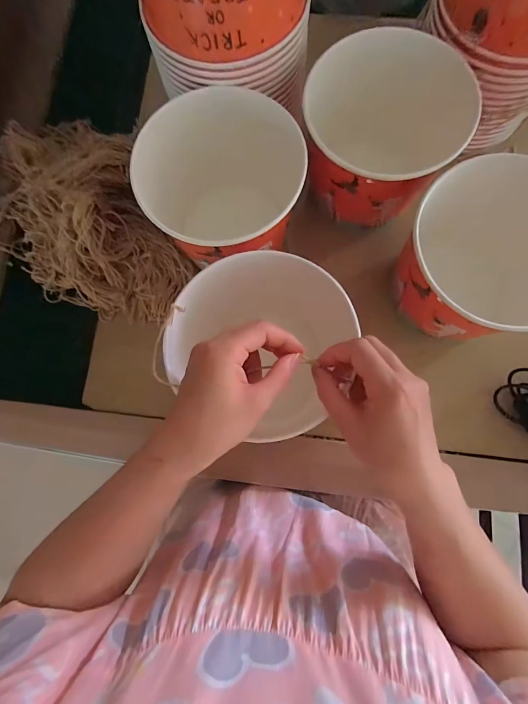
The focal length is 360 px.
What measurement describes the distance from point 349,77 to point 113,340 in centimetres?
40.7

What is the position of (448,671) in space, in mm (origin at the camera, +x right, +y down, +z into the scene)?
(125, 215, 241)

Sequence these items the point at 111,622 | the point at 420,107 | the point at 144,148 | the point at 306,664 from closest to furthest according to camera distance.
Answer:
the point at 306,664
the point at 111,622
the point at 144,148
the point at 420,107

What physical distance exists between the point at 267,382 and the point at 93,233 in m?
0.267

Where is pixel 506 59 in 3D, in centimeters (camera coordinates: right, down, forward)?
(24.3, -29.3, 35.8)

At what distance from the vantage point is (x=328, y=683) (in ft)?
0.725

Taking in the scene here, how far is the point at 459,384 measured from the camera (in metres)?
0.437

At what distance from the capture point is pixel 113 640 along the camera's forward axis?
0.801 ft

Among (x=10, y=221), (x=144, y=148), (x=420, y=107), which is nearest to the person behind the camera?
(x=144, y=148)

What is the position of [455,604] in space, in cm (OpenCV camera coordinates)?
(15.3, 20.2, 28.7)

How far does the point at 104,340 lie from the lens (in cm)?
44.2

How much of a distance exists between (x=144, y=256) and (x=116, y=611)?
0.349 metres

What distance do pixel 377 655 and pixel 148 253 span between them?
430 mm

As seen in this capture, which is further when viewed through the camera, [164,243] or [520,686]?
[164,243]

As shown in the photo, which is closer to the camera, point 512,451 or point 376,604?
point 376,604

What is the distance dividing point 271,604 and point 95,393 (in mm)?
305

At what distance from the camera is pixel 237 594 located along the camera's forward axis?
0.273m

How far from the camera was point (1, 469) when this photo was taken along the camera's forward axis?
119.9 cm

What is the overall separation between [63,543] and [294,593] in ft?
0.616

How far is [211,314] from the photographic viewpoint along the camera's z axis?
329mm

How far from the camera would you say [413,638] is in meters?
0.252

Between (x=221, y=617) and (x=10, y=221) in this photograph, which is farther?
(x=10, y=221)

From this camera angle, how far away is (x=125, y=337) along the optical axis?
1.483 ft
